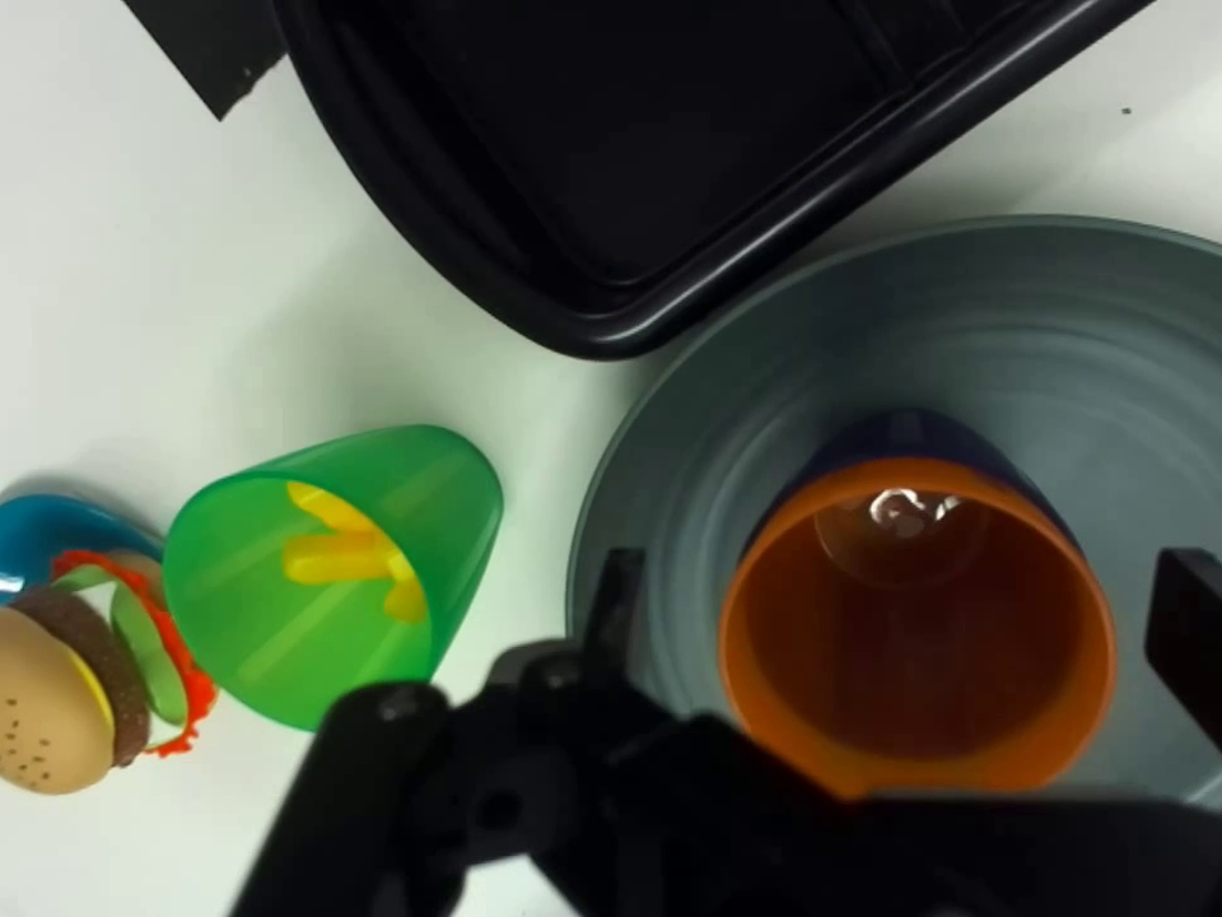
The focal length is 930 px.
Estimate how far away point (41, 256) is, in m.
0.310
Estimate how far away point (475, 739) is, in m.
0.112
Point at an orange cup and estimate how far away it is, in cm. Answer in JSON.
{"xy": [922, 653], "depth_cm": 25.3}
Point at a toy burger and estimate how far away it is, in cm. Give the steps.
Location: (79, 692)
Endpoints: (29, 588), (110, 768)
Size in pixels = sqrt((110 - 29)^2 + (768 - 588)^2) = 197 px
True size: about 6.4 cm
Distance = focal length * true size / size in pixels = 930 * 6.4 / 197 = 30.2 cm
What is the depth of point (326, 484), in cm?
23.2
